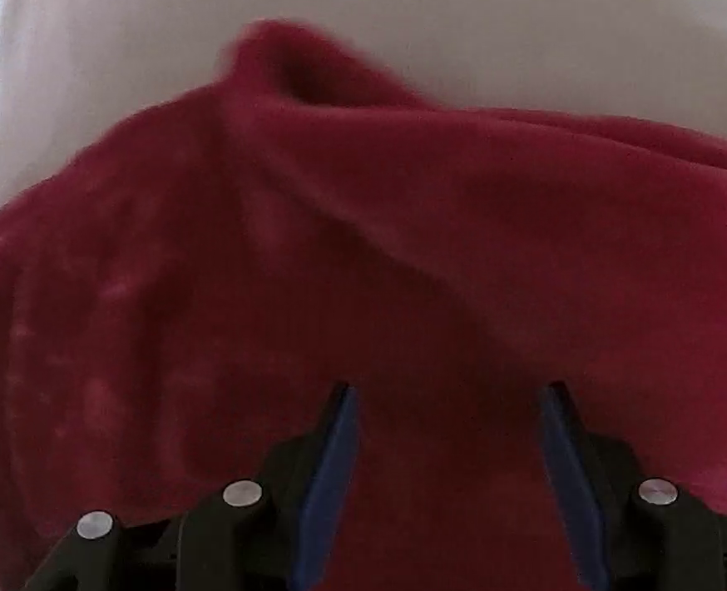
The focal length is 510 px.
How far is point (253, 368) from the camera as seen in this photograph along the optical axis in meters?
0.159

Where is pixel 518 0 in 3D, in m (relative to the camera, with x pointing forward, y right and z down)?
(0.161, 0.054, -0.109)

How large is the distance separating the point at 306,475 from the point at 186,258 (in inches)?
4.23

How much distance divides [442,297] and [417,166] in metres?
0.036

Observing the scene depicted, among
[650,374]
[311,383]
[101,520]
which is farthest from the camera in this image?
[311,383]

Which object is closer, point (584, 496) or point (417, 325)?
point (584, 496)

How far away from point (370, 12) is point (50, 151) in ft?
0.689

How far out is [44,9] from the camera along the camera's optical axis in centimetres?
27.9

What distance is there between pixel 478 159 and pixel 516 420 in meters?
0.071

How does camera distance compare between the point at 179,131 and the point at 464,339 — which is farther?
the point at 179,131

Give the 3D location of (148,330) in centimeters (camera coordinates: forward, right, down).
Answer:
(17.6, -7.9, 1.3)

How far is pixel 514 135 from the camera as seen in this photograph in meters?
0.121

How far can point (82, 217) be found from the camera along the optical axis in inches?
7.78

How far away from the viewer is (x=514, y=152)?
12.1cm

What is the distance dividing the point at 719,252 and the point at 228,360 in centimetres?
14.8

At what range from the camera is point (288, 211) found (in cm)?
15.9

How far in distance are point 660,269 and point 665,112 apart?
0.218 feet

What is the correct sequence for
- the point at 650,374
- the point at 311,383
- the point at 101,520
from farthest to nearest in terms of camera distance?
the point at 311,383
the point at 650,374
the point at 101,520

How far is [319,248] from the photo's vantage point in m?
0.156

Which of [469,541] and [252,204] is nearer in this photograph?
[469,541]

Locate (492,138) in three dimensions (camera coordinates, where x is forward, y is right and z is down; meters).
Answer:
(0.123, 0.032, -0.040)

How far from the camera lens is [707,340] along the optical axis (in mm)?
112

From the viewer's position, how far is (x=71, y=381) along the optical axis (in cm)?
18.7
